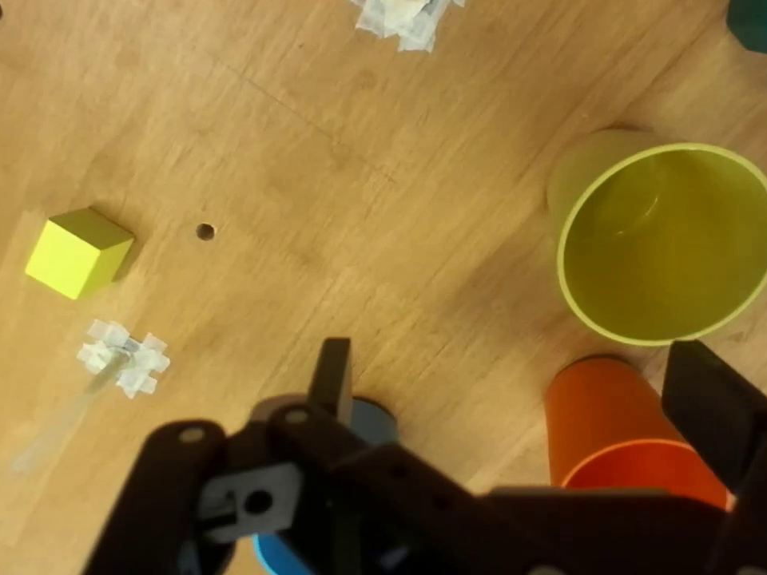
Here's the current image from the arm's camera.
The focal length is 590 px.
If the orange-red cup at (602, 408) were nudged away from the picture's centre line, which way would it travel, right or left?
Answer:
right
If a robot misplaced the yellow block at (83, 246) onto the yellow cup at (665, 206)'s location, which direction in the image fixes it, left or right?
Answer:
left
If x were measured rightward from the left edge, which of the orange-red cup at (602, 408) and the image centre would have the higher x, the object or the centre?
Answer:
the object
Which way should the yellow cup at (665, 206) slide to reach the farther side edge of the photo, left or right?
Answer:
left
